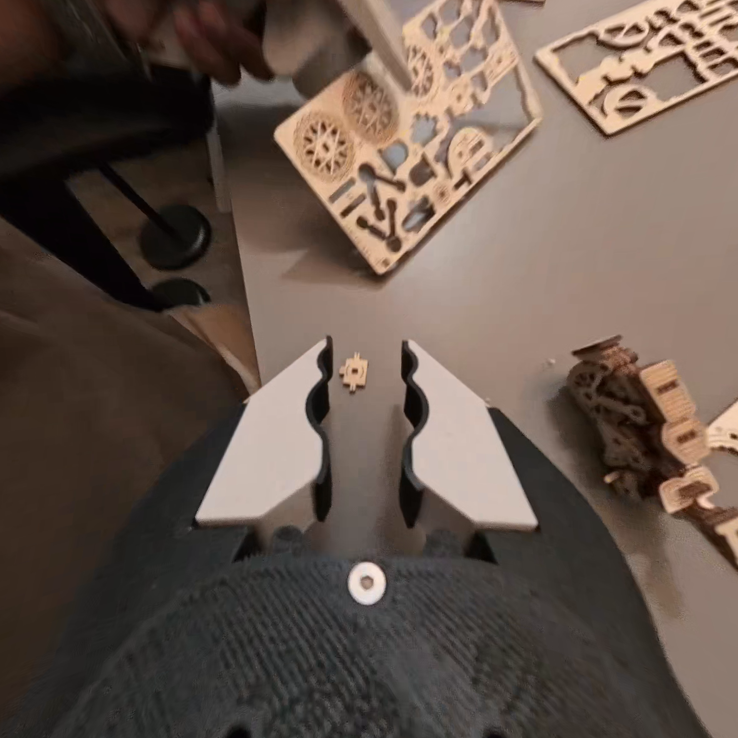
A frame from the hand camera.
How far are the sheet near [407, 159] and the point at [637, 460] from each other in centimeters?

20 centimeters

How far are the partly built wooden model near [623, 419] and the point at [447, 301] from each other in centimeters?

11 centimeters

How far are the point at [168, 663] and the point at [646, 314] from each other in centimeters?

25 centimeters

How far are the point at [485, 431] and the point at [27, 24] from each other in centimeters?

32 centimeters

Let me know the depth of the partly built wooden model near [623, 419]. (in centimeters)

15 centimeters

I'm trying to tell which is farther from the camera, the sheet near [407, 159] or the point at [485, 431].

The sheet near [407, 159]

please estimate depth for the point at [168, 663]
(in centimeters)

4 centimeters

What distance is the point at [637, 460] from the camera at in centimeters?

14 centimeters

